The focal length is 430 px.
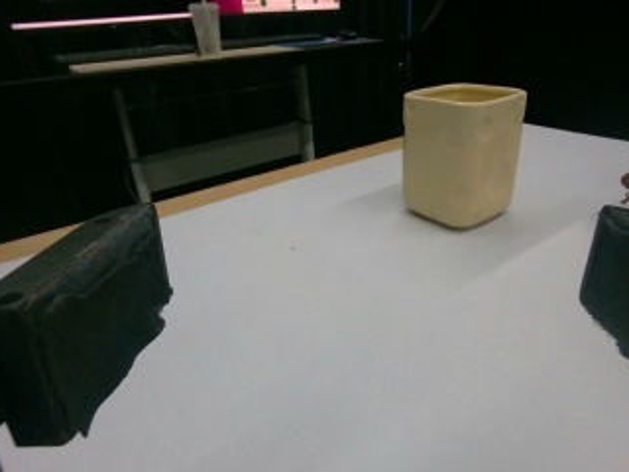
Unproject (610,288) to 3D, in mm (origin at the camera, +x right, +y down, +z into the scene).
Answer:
(54, 10, 74)

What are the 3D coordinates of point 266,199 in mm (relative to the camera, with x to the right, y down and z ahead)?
(-52, -40, 474)

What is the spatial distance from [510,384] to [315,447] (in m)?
0.107

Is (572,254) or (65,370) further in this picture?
(572,254)

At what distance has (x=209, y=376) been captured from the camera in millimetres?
243

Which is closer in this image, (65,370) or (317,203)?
(65,370)

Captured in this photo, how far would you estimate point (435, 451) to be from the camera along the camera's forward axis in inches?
7.44

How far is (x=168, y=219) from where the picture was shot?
0.446 metres

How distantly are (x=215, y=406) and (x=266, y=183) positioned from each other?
14.46 inches

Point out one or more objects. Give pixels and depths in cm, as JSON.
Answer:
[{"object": "cream square cup", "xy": [464, 152], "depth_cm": 33.1}]

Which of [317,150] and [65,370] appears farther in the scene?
[317,150]

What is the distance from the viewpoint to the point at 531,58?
2.781 ft

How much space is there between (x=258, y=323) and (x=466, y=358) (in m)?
0.131

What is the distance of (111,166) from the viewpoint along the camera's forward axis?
67.56 inches

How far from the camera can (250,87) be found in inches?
84.02

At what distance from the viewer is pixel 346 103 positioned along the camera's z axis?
8.381 feet

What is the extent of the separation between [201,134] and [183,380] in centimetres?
204.8

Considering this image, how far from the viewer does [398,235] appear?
0.375 metres
